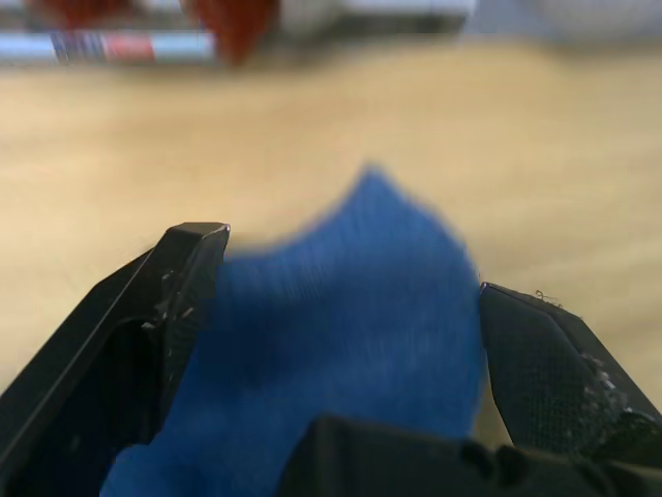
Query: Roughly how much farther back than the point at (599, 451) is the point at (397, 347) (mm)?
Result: Roughly 41 mm
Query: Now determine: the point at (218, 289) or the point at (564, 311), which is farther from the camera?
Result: The point at (218, 289)
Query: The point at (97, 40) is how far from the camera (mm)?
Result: Roughly 124 mm
